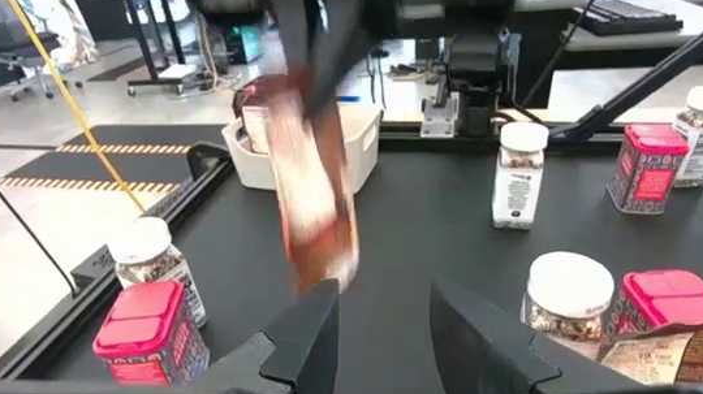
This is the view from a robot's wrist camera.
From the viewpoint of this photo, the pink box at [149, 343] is 27 centimeters away.
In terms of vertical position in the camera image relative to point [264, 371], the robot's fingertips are further up.
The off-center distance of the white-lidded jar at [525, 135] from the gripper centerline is 17 centimeters right.
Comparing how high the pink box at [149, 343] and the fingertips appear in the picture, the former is lower.
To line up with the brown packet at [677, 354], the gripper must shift right.
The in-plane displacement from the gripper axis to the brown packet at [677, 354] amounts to 16 centimeters right and 8 centimeters down.
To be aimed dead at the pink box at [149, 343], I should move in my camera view down.
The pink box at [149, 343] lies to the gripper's left.
